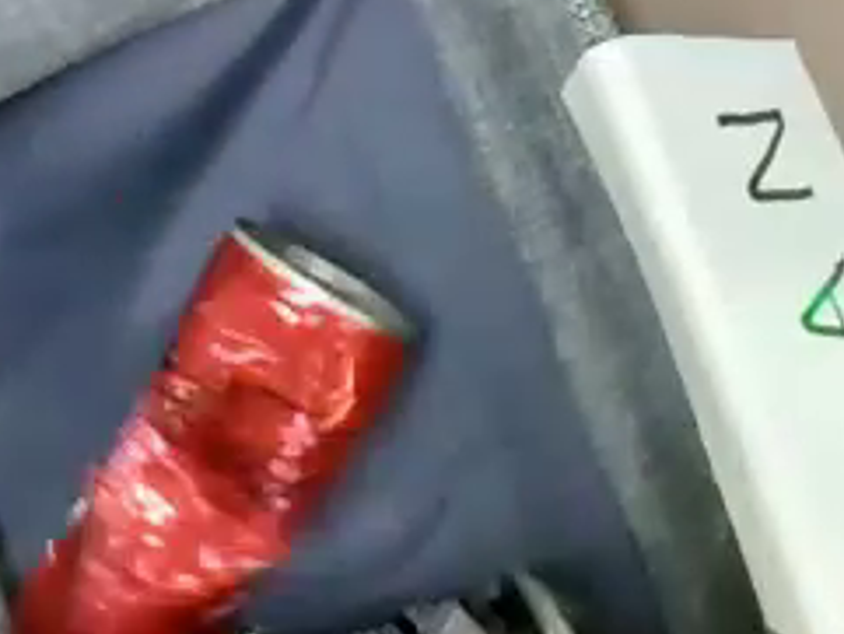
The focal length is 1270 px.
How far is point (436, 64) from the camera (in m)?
0.317
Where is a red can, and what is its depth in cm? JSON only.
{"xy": [285, 362], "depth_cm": 26.7}
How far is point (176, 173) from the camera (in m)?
0.326
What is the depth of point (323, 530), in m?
0.327
